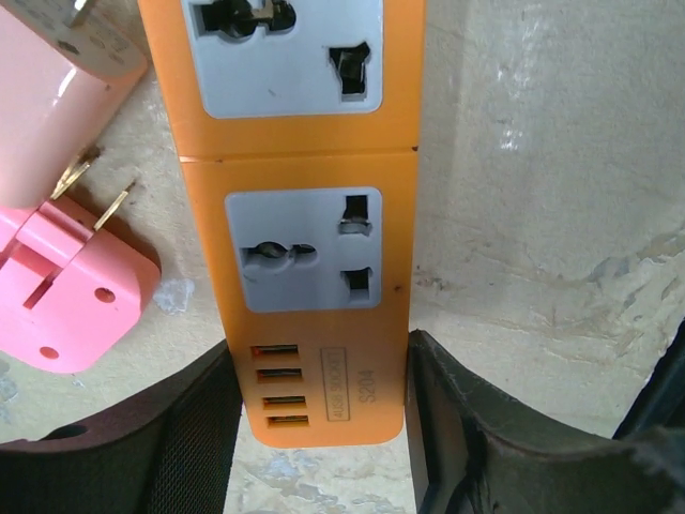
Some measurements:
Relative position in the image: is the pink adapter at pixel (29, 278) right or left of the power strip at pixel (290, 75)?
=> left
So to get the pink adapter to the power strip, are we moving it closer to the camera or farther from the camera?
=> closer
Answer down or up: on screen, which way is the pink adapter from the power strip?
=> down
